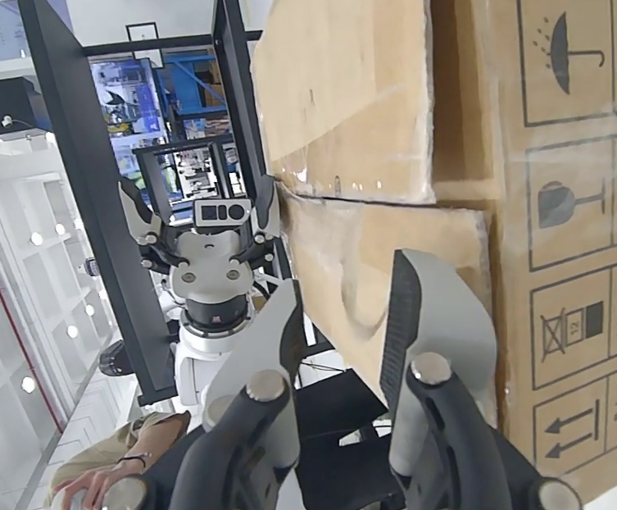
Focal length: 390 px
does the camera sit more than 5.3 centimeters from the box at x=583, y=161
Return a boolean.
true

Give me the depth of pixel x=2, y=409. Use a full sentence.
The distance from the camera to pixel x=2, y=409 is 431.3 centimeters.

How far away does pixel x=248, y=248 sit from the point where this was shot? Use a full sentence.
Looking through the camera, pixel x=248, y=248 is about 36.6 centimeters away.

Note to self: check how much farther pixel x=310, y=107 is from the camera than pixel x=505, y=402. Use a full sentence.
The depth of pixel x=310, y=107 exceeds that of pixel x=505, y=402 by 9.4 centimeters.

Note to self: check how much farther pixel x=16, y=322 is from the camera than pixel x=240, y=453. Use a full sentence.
Subtracting the depth of pixel x=240, y=453 from that of pixel x=16, y=322 gives 446.2 centimeters.

